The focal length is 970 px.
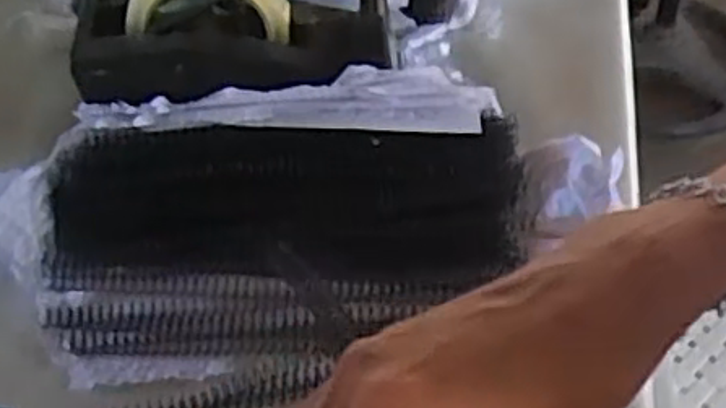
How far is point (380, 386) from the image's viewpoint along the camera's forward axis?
25.7 centimetres

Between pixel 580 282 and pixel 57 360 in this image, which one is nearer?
pixel 580 282

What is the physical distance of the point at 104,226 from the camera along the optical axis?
1.901 feet

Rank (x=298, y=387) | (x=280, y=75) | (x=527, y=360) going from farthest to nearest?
(x=280, y=75) → (x=298, y=387) → (x=527, y=360)

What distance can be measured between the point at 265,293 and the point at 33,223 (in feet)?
0.469

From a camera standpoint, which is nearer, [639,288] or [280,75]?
[639,288]

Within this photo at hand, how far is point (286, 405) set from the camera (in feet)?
1.709

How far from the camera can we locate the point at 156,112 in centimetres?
59.6

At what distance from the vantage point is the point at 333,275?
0.565m

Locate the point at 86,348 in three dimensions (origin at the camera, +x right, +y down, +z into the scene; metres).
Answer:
(-0.157, 0.083, 0.558)

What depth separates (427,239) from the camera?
55.9cm

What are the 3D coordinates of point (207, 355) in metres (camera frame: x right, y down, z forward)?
(-0.088, 0.086, 0.553)

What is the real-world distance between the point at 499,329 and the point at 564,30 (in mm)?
485

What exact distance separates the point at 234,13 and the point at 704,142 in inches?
46.19

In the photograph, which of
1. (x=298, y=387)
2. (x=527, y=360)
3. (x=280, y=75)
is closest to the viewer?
(x=527, y=360)

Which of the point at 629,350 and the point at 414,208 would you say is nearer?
the point at 629,350

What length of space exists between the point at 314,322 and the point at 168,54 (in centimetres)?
18.3

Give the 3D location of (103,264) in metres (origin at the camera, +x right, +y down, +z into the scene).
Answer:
(-0.154, 0.036, 0.582)

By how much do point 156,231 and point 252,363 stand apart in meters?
0.102

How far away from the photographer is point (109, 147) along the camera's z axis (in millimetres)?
609

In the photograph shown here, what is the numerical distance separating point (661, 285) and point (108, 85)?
40.4cm

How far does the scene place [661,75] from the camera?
5.444 feet

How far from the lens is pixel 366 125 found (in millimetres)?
603
